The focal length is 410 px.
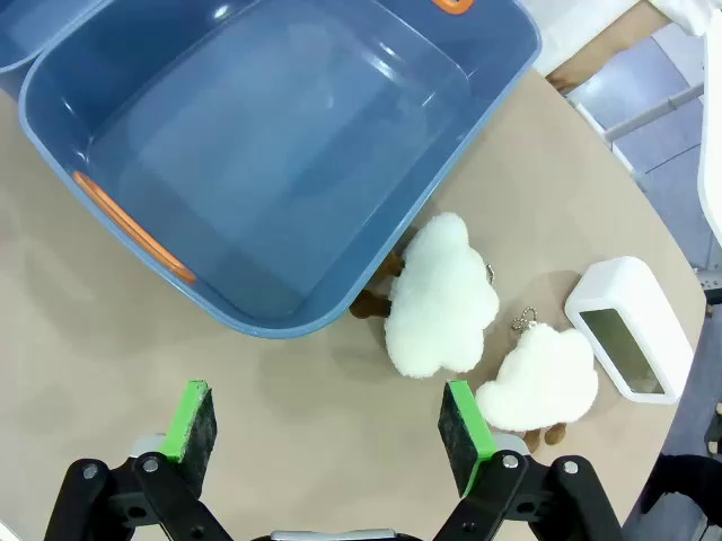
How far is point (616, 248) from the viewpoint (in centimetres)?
33.0

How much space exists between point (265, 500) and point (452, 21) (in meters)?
0.37

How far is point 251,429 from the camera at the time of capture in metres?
0.23

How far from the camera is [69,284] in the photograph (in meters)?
0.21

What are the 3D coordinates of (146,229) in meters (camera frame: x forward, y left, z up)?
(0.227, 0.133, 0.030)

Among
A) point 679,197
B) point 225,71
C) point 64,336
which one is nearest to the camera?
point 64,336

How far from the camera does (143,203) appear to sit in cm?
22.8

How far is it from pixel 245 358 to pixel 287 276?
56 mm

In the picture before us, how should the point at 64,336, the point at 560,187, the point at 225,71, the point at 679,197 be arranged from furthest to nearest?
the point at 679,197 → the point at 560,187 → the point at 225,71 → the point at 64,336

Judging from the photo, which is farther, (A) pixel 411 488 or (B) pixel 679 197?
(B) pixel 679 197

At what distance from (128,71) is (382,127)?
18.1 cm

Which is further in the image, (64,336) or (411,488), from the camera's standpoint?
(411,488)

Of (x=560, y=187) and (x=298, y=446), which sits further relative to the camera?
(x=560, y=187)

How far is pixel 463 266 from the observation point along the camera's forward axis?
0.24m

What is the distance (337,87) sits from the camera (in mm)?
273

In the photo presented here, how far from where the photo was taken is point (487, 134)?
0.31 metres

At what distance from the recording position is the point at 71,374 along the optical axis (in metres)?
0.21

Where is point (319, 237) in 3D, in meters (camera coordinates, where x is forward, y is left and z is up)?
(0.254, 0.026, 0.026)

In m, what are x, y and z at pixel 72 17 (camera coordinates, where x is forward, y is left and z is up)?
(0.141, 0.151, 0.137)

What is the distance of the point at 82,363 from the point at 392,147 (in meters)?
0.25

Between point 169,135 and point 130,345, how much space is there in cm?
13.6

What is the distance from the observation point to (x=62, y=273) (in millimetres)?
212

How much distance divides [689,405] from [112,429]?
2.32 m
